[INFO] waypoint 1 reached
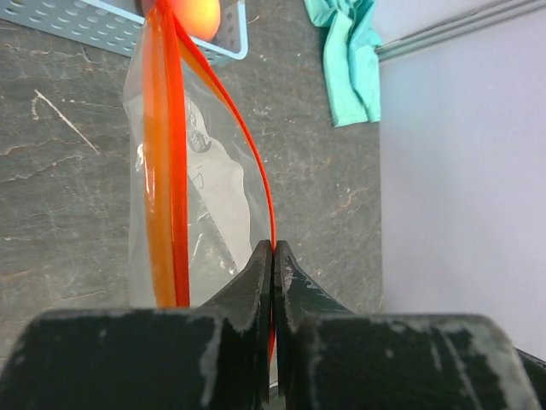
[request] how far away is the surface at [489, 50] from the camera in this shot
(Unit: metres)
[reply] 0.772 meters.
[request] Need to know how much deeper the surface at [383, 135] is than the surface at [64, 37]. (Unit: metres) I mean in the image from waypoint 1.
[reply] 0.614 meters.
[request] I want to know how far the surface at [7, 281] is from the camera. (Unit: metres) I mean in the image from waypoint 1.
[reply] 0.254 meters.
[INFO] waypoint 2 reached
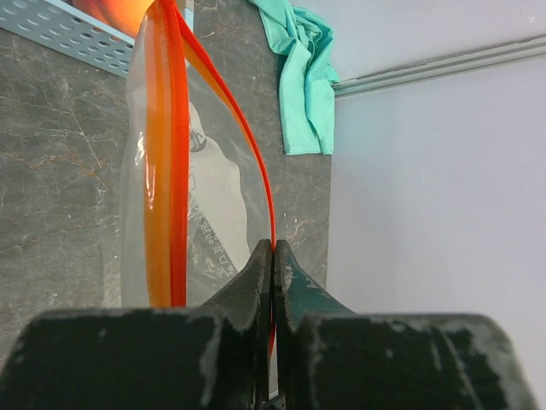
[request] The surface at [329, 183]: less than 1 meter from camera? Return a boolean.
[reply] True
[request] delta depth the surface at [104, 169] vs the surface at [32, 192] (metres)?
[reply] 0.057 meters.
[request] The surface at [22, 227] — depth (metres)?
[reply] 0.270 meters.
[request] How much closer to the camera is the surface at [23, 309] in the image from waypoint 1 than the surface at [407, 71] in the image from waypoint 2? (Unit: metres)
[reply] 0.590 meters.
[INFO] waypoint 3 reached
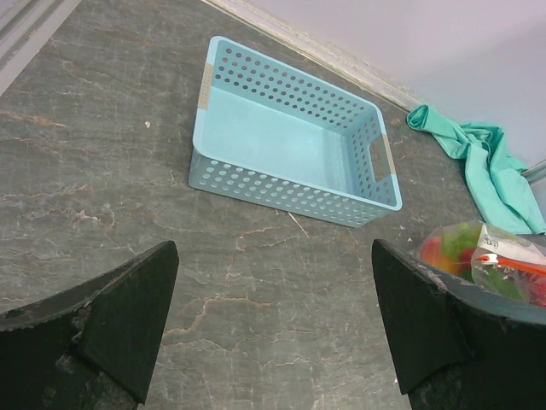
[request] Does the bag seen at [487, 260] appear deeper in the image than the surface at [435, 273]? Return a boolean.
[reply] True
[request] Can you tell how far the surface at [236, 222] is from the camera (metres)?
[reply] 0.428 meters.
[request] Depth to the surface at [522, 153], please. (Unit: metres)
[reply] 0.916 meters.
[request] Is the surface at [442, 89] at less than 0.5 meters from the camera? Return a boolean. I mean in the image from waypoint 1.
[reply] False
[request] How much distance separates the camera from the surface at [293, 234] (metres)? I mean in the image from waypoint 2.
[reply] 0.686 meters.
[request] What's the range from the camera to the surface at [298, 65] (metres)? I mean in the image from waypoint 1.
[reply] 0.587 meters.
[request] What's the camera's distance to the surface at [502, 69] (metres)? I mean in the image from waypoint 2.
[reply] 0.763 meters.
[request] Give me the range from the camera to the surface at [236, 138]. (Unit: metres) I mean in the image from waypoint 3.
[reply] 0.493 meters.
